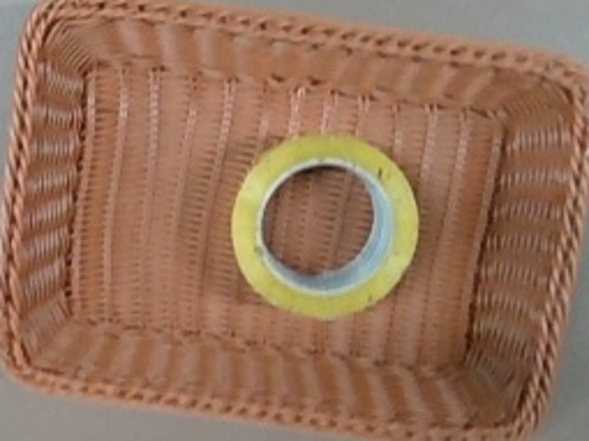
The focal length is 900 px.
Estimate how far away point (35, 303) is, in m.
0.585
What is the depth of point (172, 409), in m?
0.563
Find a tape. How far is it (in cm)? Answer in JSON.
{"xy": [354, 287], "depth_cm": 55.3}
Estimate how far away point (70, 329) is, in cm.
60.7
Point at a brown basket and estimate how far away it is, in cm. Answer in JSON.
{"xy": [148, 102], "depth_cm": 59.0}
